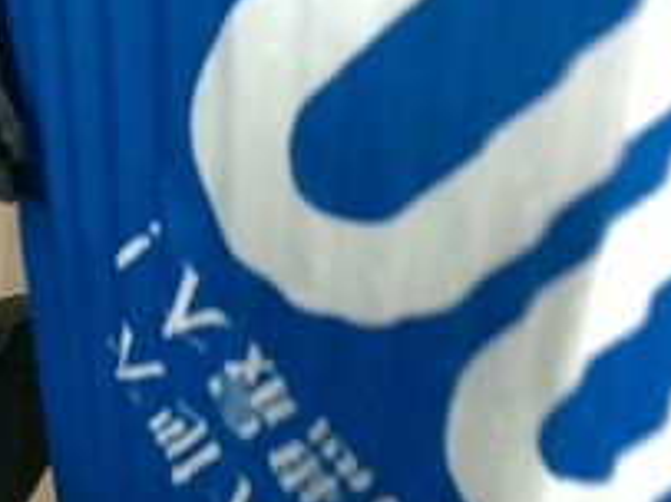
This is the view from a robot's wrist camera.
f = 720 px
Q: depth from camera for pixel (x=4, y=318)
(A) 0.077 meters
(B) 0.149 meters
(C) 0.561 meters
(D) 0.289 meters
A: A
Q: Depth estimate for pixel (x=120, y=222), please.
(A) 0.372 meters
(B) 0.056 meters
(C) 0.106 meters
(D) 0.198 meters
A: B
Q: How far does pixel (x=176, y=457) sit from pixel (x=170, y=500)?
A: 0.004 meters
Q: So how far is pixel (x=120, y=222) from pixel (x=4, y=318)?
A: 0.030 meters
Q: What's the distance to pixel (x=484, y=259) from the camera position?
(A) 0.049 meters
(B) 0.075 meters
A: A
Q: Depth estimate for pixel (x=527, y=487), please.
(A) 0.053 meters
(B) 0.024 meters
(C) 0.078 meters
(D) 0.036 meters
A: A
